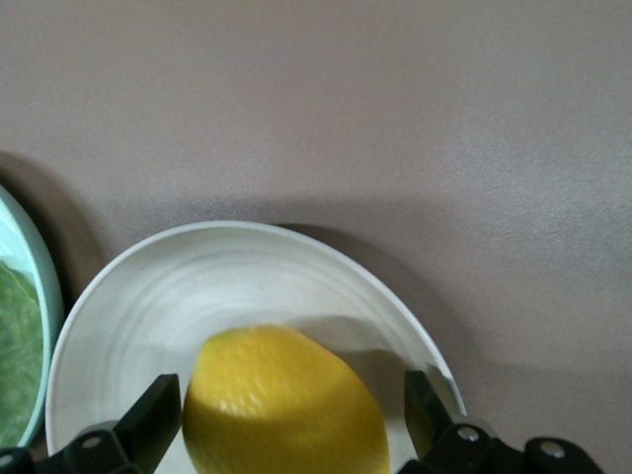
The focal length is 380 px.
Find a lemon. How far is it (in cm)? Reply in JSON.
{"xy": [284, 403], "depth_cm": 12.6}
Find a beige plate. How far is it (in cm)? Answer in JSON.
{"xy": [178, 286], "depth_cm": 18.3}
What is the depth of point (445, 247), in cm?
16.3
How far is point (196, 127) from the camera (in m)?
0.189
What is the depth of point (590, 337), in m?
0.152
